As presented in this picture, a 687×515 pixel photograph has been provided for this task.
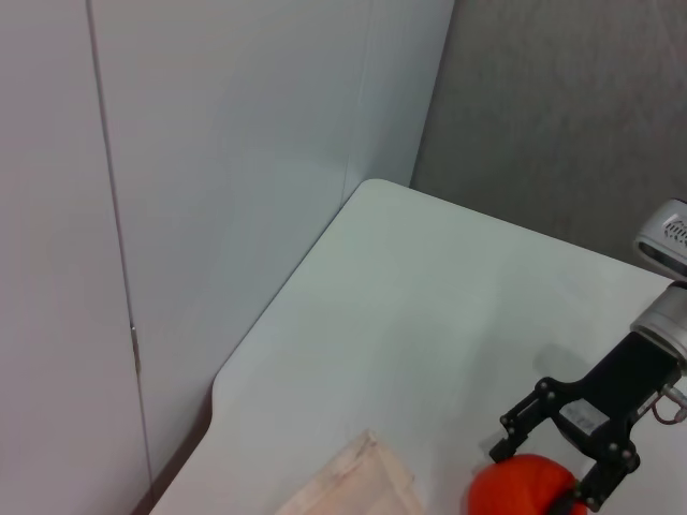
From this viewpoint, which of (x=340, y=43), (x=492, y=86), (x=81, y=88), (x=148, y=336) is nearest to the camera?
(x=81, y=88)

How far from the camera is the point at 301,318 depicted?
0.652 m

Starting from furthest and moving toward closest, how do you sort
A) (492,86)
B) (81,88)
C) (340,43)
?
1. (492,86)
2. (340,43)
3. (81,88)

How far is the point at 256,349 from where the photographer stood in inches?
24.24

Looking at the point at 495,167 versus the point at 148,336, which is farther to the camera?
the point at 495,167

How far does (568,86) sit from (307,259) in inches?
20.59

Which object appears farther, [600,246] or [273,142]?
[600,246]

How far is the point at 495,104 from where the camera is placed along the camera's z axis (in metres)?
1.032

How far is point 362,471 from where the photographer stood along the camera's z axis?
0.543 metres

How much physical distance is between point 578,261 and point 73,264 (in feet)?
1.943

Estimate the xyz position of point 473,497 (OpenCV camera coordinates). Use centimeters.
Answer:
(10.5, 18.2, 50.5)

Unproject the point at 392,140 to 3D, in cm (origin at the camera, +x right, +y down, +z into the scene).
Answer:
(7.7, -16.5, 89.6)

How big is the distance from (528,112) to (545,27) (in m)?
0.133

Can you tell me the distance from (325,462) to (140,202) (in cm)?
28.3

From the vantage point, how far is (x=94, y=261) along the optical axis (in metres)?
0.356

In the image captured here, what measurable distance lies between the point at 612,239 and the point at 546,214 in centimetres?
11.5

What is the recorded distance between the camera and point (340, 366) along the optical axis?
614 mm

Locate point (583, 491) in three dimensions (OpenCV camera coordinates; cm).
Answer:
(17.8, 16.7, 47.5)

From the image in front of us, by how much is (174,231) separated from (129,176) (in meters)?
0.072

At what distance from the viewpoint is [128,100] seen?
0.333 m

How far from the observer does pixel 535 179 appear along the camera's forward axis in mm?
1093

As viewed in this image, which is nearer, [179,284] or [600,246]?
[179,284]

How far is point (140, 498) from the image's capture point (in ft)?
1.737
